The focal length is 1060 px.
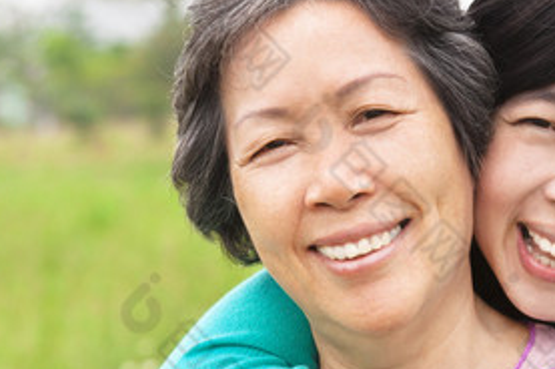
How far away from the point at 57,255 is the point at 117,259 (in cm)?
77

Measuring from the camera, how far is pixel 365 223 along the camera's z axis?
5.90 ft

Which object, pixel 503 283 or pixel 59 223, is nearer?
pixel 503 283

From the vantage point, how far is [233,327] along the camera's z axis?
2.15 meters

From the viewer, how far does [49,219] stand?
11.5m

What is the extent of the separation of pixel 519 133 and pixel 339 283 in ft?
1.60

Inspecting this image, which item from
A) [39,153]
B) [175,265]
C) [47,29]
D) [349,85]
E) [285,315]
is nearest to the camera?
[349,85]

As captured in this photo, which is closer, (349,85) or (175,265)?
(349,85)

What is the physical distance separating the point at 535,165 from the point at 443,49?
0.29 meters

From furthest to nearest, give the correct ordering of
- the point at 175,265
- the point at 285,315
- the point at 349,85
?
1. the point at 175,265
2. the point at 285,315
3. the point at 349,85

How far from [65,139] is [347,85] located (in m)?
18.7

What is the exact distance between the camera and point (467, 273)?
6.81ft

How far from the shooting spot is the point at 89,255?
31.7ft

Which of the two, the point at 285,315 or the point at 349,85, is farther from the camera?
the point at 285,315

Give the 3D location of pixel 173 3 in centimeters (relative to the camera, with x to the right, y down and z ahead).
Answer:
(-25, -43, 254)

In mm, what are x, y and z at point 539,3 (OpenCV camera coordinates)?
(515, -357, 2040)

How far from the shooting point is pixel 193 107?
6.81 ft

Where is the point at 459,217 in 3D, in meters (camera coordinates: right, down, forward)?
(0.33, 0.06, 1.90)

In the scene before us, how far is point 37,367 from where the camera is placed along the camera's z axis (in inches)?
286

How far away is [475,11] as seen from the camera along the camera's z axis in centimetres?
219

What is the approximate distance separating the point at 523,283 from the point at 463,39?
1.66 feet

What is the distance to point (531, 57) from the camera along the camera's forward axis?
202 centimetres

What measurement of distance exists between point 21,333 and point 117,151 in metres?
11.1
